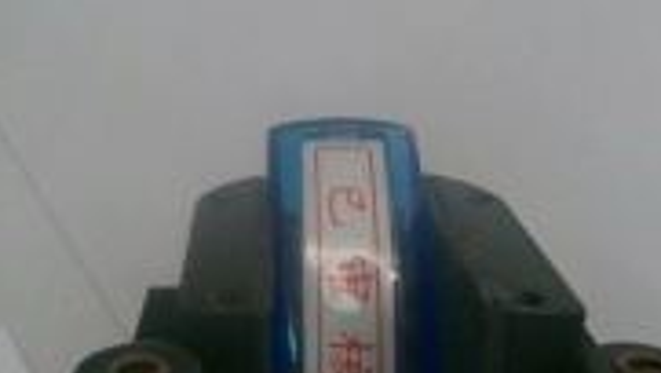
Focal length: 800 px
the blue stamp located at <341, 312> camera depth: 8.6 centimetres
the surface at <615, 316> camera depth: 18.7 centimetres
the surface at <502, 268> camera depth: 8.2 centimetres
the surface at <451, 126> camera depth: 21.3 centimetres
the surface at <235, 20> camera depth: 23.1 centimetres
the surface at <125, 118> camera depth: 21.5 centimetres
